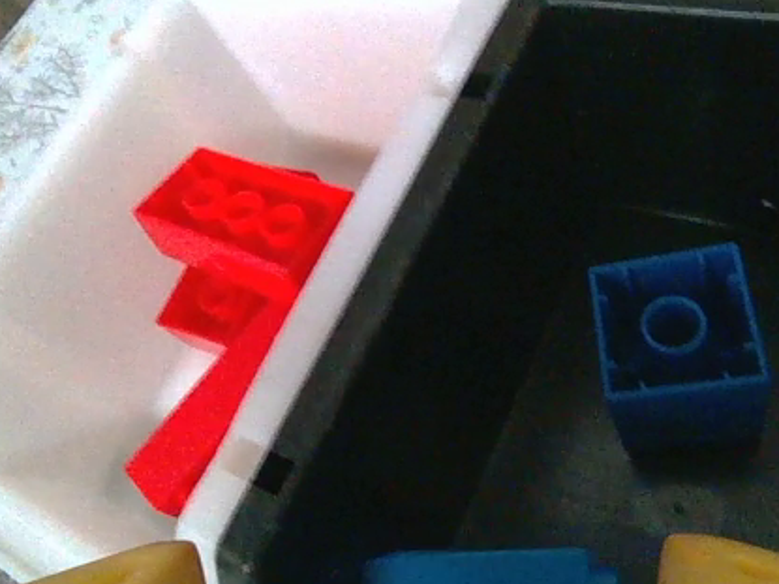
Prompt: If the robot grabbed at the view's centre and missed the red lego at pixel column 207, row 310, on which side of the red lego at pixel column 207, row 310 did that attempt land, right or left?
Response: Right.

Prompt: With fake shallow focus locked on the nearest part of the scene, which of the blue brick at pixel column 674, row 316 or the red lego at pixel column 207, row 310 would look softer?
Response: The red lego.

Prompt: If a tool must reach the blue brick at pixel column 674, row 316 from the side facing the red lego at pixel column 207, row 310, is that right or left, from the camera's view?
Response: Left.

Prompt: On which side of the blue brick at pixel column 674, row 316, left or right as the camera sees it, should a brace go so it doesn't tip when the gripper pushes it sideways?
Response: Right.

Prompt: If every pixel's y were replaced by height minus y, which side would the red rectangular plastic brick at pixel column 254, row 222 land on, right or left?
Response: Left.

